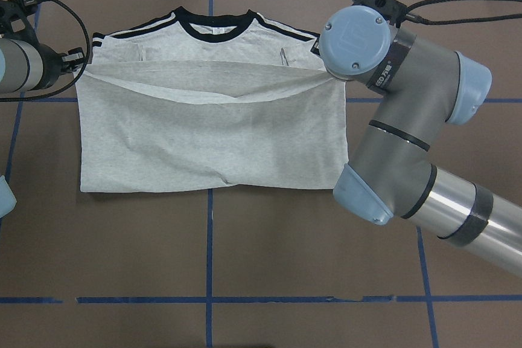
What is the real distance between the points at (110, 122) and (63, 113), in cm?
11.5
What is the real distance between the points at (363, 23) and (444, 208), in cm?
22.7
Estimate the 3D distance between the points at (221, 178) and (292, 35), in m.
0.373
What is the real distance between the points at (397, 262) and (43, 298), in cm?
65.0
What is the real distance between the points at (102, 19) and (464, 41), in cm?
82.9
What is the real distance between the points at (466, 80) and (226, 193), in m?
0.474
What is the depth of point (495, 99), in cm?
90.3
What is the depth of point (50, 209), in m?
0.815
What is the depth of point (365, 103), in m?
0.899
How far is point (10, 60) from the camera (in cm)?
53.3
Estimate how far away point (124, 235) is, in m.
0.794
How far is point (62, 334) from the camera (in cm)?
73.4
